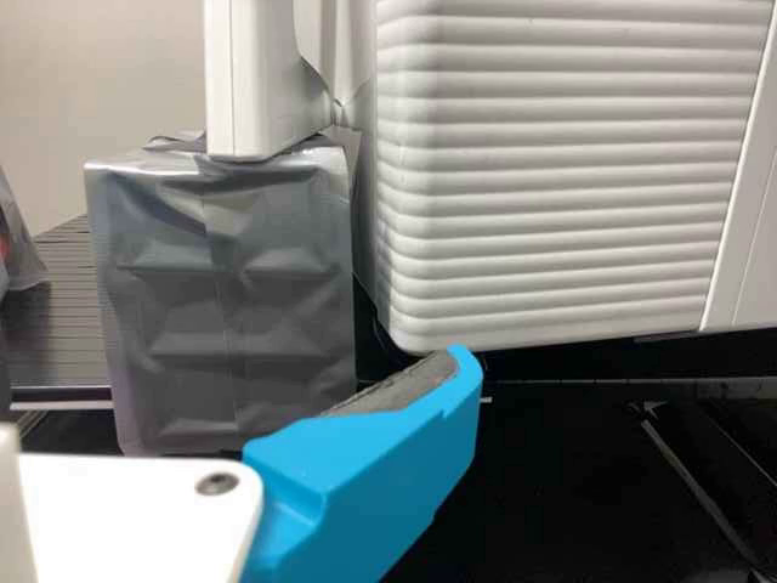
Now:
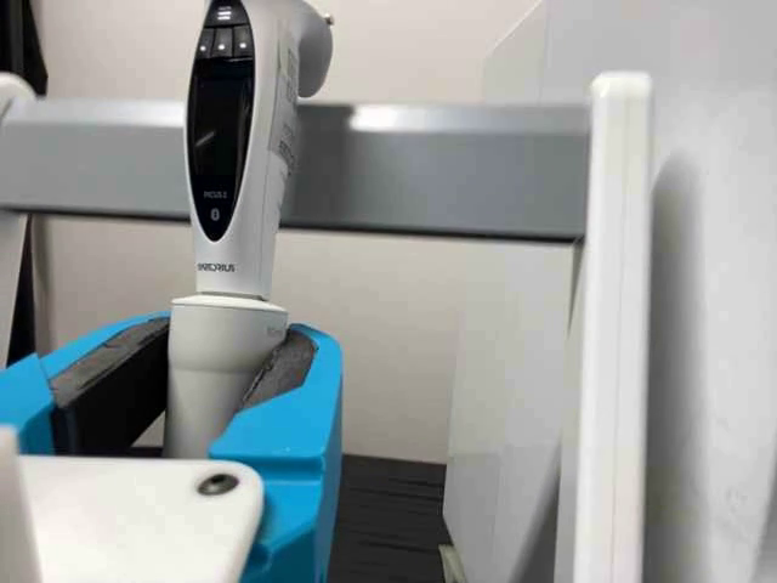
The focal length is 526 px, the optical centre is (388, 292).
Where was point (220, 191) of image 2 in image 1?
out of view
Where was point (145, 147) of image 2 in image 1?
out of view
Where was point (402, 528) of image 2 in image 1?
hidden
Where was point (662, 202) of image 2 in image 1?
out of view
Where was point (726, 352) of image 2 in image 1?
out of view
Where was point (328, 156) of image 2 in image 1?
out of view
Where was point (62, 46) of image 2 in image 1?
out of view
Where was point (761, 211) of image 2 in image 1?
out of view
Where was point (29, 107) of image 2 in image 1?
out of view
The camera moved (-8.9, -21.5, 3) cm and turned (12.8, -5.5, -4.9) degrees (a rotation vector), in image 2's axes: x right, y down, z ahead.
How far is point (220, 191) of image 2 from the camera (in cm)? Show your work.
Match in image 1: out of view, so can't triangulate
Depth ≈ 11.9 cm
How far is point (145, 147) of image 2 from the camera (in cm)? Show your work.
Match in image 1: out of view, so can't triangulate
Depth ≈ 22.1 cm
